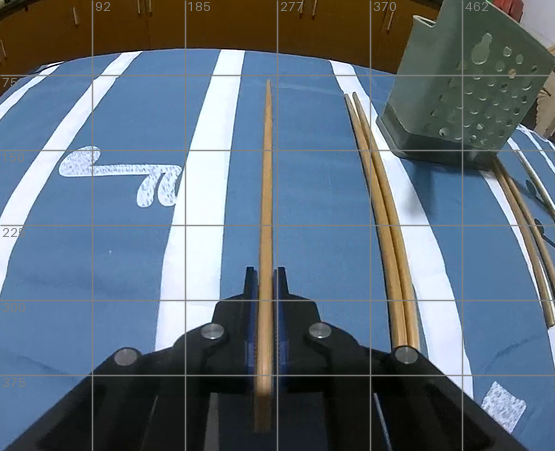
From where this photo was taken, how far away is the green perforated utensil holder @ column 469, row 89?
15.3 cm, roughly.
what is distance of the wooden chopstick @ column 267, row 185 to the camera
The camera is 16.8 cm from the wooden chopstick @ column 267, row 185.
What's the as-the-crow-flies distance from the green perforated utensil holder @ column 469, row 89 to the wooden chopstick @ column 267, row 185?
~16.8 cm
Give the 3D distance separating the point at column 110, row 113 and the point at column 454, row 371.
Straight line: 30.8 cm.
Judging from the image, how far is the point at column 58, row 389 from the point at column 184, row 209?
About 12.0 cm apart.
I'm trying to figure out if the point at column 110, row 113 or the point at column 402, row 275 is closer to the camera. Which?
It looks like the point at column 402, row 275 is nearer.
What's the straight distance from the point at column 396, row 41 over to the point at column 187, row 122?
roughly 142.9 cm
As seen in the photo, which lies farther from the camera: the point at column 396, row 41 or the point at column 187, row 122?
The point at column 396, row 41 lies farther out.
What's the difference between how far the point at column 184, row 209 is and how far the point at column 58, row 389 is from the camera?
Around 6.9 cm deeper.
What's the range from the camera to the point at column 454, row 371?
About 11.4 cm from the camera.
